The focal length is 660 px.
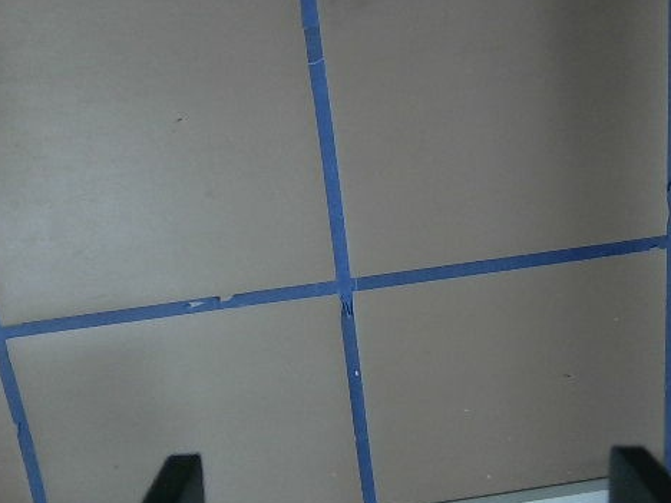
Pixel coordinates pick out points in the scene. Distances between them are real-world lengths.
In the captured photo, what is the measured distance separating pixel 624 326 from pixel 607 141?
0.140 metres

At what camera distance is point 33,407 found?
1.606ft

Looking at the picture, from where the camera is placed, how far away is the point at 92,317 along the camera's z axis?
1.540 ft

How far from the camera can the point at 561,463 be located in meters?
0.519

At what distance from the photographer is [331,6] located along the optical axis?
411 mm

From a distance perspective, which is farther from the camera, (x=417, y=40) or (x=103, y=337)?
(x=103, y=337)

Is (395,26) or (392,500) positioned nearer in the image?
(395,26)

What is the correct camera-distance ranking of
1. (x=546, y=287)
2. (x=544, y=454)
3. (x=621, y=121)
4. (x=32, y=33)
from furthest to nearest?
(x=544, y=454)
(x=546, y=287)
(x=621, y=121)
(x=32, y=33)

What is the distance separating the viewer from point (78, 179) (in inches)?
17.31

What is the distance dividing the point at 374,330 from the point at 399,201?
3.80 inches

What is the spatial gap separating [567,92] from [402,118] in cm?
11.1

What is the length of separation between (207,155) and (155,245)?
0.238 ft

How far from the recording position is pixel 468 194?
0.451 metres

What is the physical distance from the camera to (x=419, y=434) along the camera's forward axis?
50.7 cm

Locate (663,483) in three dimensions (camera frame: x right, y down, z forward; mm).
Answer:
(62, 44, 126)

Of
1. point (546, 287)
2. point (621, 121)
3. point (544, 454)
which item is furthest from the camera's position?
point (544, 454)

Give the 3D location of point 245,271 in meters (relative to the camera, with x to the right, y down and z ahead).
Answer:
(-0.062, 0.014, 0.463)

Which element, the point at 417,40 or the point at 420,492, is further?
the point at 420,492

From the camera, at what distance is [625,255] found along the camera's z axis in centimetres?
46.8

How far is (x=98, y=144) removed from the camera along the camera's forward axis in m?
0.433

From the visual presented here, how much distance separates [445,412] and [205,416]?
17.8 cm

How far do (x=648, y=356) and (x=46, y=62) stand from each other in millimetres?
467

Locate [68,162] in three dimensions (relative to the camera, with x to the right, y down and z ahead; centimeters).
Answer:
(-17.4, -5.8, 43.6)
